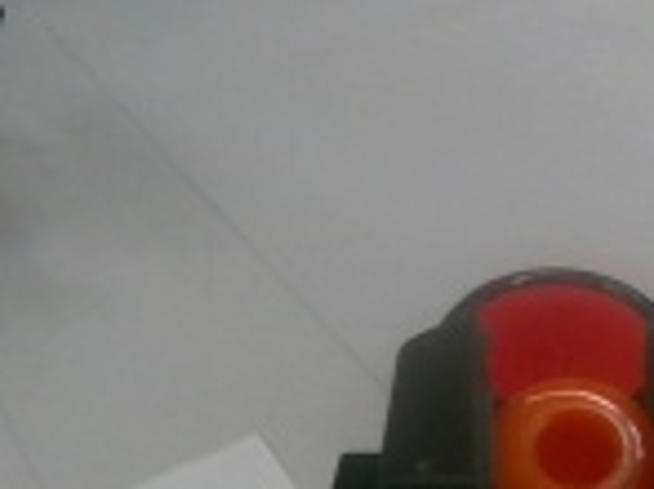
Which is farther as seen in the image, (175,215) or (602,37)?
(602,37)

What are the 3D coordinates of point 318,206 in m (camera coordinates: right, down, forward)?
(-0.002, -0.013, 0.355)

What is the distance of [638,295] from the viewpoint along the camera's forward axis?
0.272m

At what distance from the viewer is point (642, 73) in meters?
0.415

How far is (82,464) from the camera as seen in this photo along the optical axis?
0.266m

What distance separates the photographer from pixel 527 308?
26.9 centimetres

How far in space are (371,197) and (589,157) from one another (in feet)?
0.279

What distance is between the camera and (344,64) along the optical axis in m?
0.448

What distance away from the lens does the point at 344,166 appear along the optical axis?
0.376 metres

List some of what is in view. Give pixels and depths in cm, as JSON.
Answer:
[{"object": "red disc", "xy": [558, 322], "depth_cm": 26.4}, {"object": "small orange bead", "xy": [567, 460], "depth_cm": 9.0}]

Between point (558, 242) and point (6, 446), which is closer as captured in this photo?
point (6, 446)

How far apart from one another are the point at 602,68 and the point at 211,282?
20.5 centimetres

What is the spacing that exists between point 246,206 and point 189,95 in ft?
0.311

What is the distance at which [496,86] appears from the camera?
417 mm

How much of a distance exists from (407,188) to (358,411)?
4.51 inches

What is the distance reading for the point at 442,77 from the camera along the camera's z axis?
429 mm

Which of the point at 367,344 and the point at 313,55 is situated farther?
the point at 313,55

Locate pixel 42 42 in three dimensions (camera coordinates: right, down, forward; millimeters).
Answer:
(-130, -93, 493)
